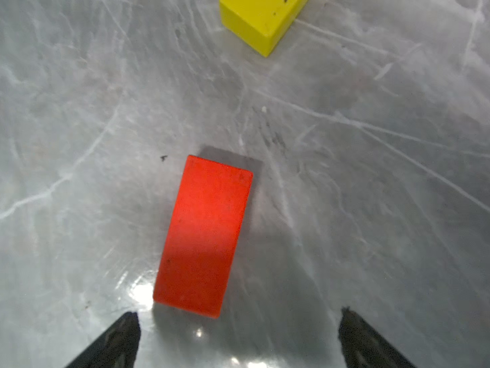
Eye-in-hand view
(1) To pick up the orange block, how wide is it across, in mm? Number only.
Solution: 29
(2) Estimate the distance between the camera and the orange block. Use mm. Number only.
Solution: 93
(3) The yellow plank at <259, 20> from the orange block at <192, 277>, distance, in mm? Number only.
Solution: 106
